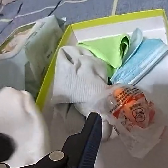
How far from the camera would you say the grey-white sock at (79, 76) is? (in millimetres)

178 mm.

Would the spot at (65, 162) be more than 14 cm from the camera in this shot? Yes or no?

No.

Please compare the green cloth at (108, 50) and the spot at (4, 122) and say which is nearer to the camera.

The spot at (4, 122).

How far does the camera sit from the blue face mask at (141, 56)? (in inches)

8.4 in.

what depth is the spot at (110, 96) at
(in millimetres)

176 mm.

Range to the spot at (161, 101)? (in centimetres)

19.7 cm.

